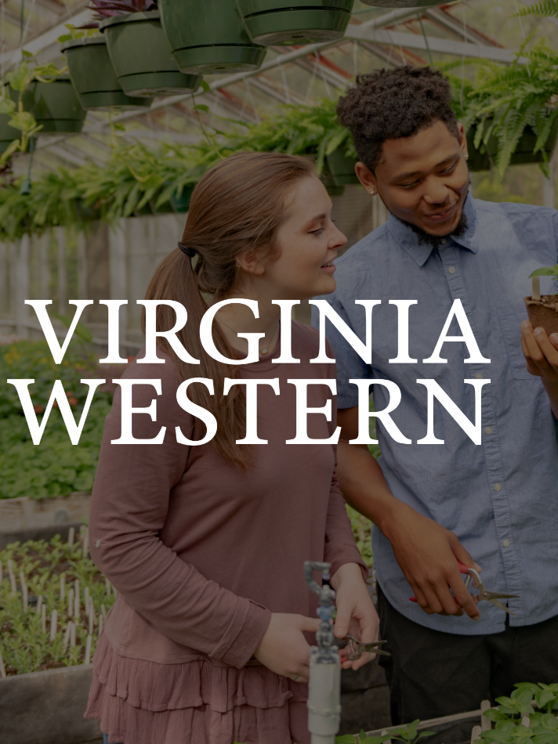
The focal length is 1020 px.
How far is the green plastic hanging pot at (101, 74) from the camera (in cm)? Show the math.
Edges: (69, 40), (123, 110)
True span ≈ 18.7 cm
Span in the image = √((123 − 69)² + (110 − 40)²) = 88 px
Distance from the camera = focal length × true span ÷ span in the image = 1020 × 18.7 ÷ 88 = 216.8 cm
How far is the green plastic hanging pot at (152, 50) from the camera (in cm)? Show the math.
Edges: (136, 12), (162, 96)
True span ≈ 16.5 cm
Span in the image = √((162 − 136)² + (96 − 12)²) = 88 px
Distance from the camera = focal length × true span ÷ span in the image = 1020 × 16.5 ÷ 88 = 191.2 cm
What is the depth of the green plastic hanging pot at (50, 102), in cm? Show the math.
Edges: (24, 108), (83, 108)
True span ≈ 15.6 cm
Span in the image = 83 − 24 = 59 px
Distance from the camera = focal length × true span ÷ span in the image = 1020 × 15.6 ÷ 59 = 269.7 cm
